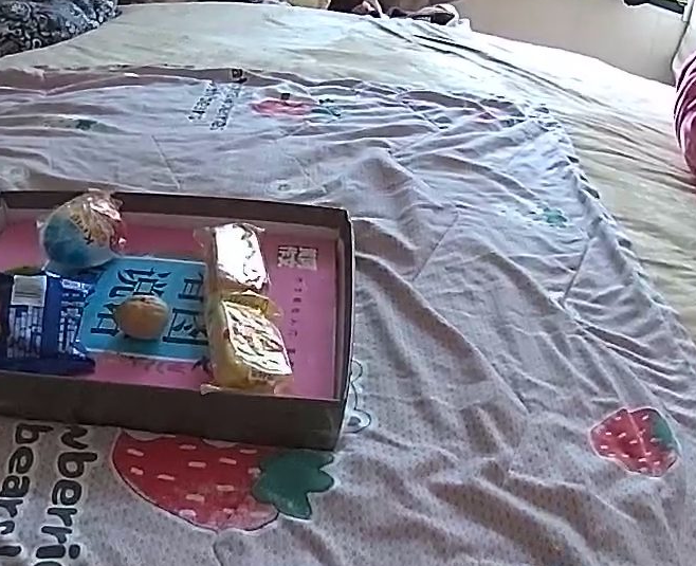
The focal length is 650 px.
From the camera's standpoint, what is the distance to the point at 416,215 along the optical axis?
22.83 inches

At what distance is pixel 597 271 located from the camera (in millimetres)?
565

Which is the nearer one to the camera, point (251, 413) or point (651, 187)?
point (251, 413)

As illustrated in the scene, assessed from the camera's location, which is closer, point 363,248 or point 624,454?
point 624,454

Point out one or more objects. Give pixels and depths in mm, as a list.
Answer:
- blue snack packet (39,327): 366 mm
- blue-and-orange wrapped ball (84,229): 447 mm
- shallow grey box (103,406): 342 mm
- small orange fruit (142,318): 396 mm

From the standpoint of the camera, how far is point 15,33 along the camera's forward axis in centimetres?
114.3

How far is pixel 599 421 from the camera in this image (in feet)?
1.310

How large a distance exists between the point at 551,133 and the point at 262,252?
516 millimetres

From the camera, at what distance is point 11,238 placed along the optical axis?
1.644ft

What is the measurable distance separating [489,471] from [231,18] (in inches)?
53.89

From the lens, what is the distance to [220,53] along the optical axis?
1.110 m

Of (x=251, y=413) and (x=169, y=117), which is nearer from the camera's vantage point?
(x=251, y=413)

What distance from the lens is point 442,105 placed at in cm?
92.0

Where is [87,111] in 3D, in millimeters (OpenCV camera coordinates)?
(-316, -224, 748)

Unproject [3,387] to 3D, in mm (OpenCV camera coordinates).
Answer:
(-198, 56, 334)

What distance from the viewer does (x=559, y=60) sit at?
1463 millimetres

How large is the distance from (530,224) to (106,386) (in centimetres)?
43.6

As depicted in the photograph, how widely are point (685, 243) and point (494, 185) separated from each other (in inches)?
9.21
